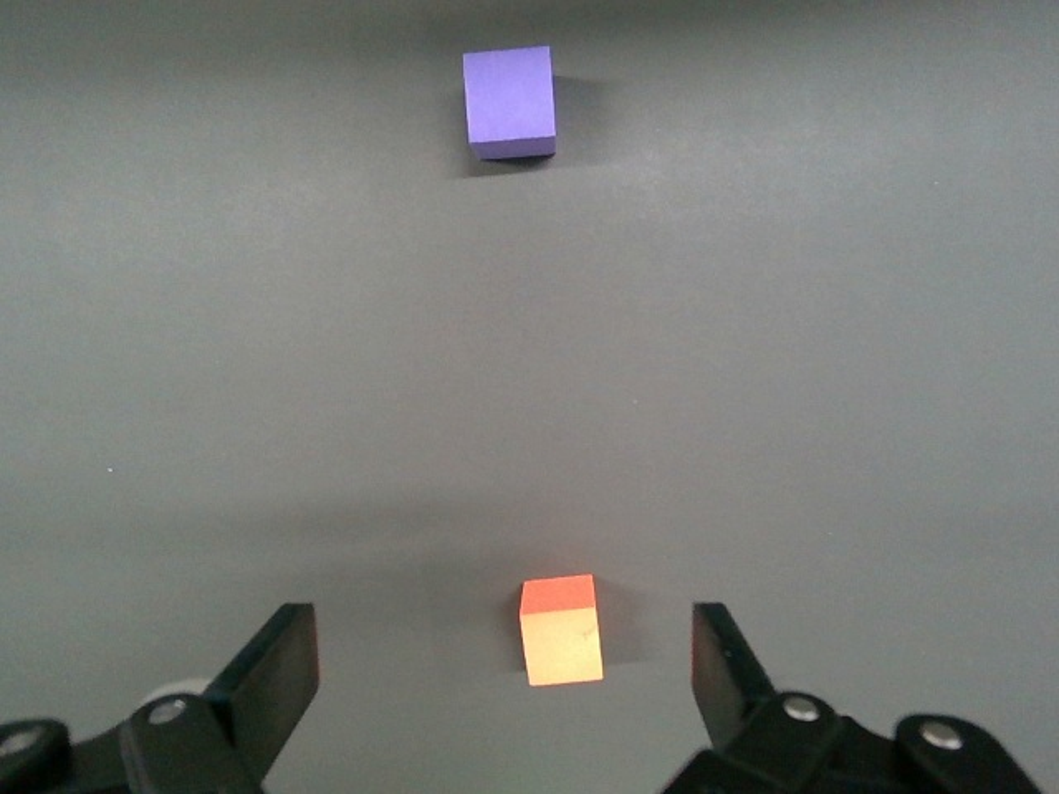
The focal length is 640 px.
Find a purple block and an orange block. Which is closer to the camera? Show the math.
Purple block: pixel (508, 103), depth ≈ 44.4 cm
Orange block: pixel (560, 631), depth ≈ 51.1 cm
Comparison: 44.4 < 51.1
Closer to the camera: purple block
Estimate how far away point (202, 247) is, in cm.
52.8
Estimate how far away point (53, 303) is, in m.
0.541
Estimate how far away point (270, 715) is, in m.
0.126
